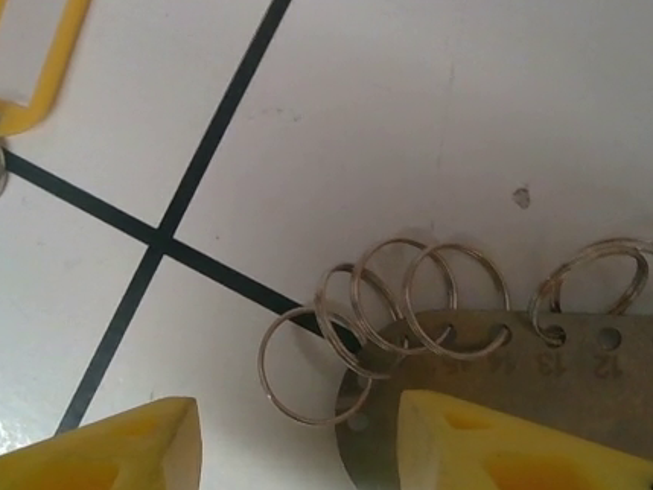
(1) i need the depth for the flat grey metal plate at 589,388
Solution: 0.120 metres
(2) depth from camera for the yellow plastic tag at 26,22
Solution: 0.127 metres
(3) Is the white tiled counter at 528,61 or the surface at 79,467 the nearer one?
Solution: The surface at 79,467
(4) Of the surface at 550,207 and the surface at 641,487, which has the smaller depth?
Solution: The surface at 641,487
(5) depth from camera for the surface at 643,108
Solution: 0.122 metres
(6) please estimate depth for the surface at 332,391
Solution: 0.125 metres
